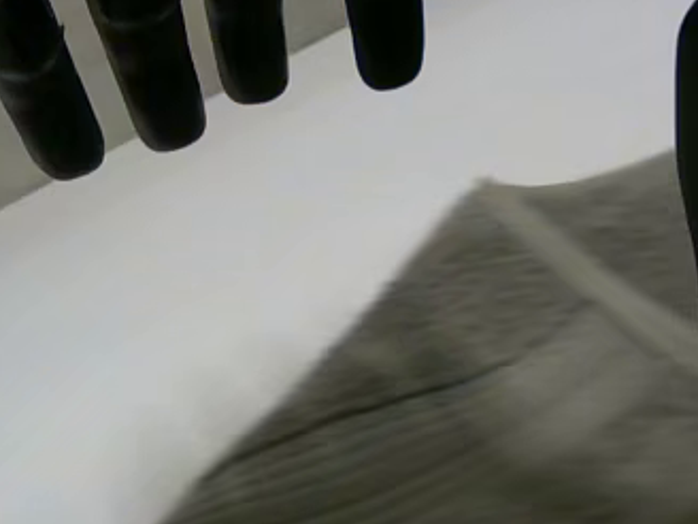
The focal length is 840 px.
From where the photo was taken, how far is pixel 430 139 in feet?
1.605

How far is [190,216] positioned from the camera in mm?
498

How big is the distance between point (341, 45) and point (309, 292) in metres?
0.350

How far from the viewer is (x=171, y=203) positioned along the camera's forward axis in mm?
524

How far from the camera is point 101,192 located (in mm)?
583

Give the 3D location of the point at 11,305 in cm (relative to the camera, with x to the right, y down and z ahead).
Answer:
(-18.5, 2.5, 46.9)

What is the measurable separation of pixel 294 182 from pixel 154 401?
0.595 feet

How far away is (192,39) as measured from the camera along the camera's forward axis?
2.222 feet

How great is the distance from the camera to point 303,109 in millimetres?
590

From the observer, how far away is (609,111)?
46.6 cm

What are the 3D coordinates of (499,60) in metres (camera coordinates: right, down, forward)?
(0.100, -0.132, 0.561)

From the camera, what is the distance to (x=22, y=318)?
1.473 ft

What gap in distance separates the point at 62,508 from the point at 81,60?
421 millimetres

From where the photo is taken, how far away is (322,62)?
66.3 cm

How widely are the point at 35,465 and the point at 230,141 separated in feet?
0.979

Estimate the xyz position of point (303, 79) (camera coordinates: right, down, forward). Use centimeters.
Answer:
(-3.3, -13.5, 64.4)
